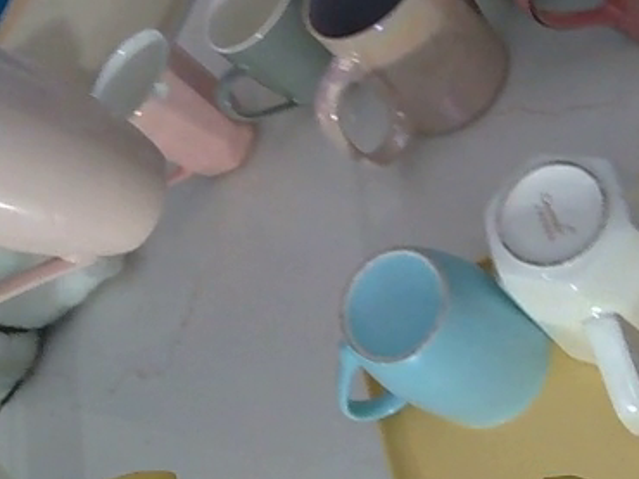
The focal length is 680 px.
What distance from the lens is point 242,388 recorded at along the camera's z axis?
0.491 metres

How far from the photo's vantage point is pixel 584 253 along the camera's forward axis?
0.854ft

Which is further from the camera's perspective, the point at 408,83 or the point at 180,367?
the point at 180,367

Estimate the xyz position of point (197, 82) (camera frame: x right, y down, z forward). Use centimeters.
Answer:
(-9.1, -11.7, 51.6)

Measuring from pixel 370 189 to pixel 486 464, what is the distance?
209 mm

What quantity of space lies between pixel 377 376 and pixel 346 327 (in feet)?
0.089

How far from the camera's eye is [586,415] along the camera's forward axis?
0.341 meters

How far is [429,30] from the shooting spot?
38.5cm

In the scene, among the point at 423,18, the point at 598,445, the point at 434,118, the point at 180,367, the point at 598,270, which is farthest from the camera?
the point at 180,367

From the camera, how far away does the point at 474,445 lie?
1.214 ft

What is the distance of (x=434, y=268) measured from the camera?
1.004 ft

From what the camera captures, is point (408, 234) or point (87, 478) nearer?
point (408, 234)

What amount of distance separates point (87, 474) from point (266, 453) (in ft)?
0.627

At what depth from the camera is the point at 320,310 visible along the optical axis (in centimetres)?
47.4

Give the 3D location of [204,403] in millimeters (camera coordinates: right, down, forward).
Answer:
(-85, 123, 508)

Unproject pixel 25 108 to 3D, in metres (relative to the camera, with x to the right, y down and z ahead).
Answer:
(-0.111, -0.049, 0.262)

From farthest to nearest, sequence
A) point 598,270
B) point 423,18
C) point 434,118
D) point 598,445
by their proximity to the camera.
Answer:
point 434,118
point 423,18
point 598,445
point 598,270

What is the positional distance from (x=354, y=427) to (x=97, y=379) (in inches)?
10.82

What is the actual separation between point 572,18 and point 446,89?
84 mm

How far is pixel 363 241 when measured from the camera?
473 millimetres

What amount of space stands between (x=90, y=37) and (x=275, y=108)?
31.9 cm

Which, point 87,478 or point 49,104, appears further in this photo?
point 87,478

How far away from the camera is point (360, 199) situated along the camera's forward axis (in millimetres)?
490
